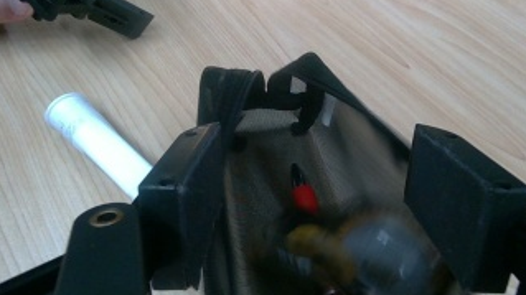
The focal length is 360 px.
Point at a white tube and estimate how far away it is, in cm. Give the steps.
Pixel: (73, 116)
Edges: (88, 155), (113, 128)
Span in the image = √((113 - 88)² + (155 - 128)²) = 37 px
Actual span ≈ 1.9 cm
Distance from the camera = focal length · actual span / span in the image = 360 · 1.9 / 37 = 18.5 cm
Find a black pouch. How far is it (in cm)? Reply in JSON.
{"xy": [295, 121], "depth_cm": 21.5}
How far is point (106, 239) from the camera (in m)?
0.060
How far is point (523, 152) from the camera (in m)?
0.230
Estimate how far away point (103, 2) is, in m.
0.241
